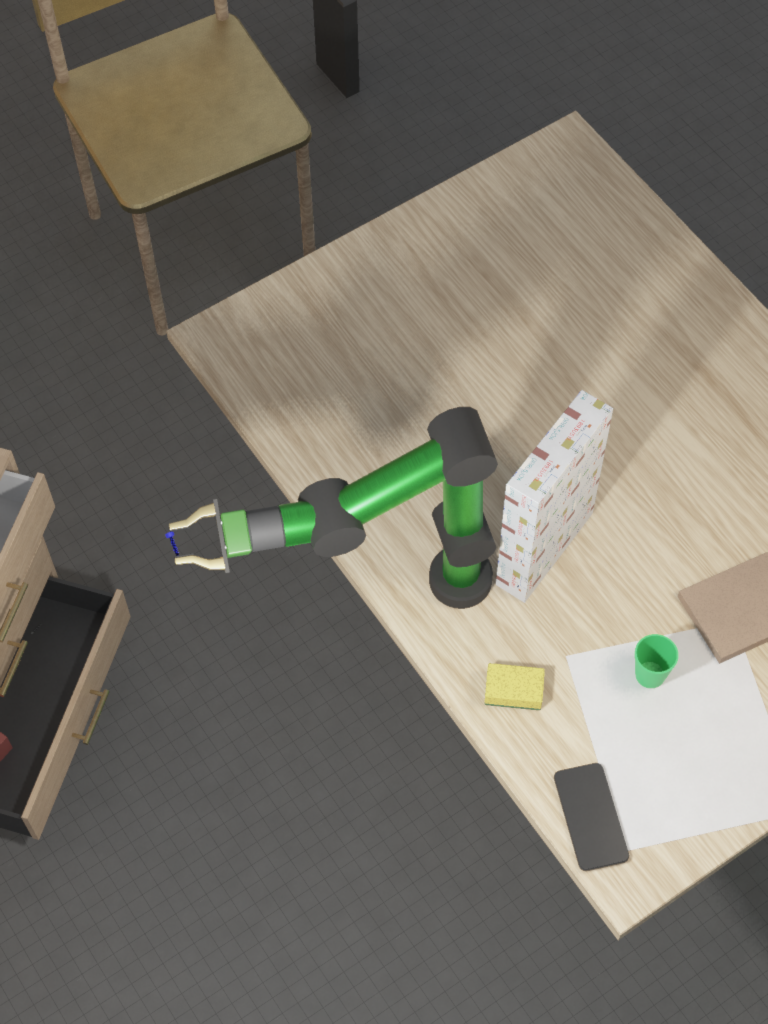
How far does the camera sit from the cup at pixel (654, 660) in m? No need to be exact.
2.7 metres
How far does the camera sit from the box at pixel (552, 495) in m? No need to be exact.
2.5 metres
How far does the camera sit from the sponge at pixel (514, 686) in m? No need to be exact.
2.7 metres
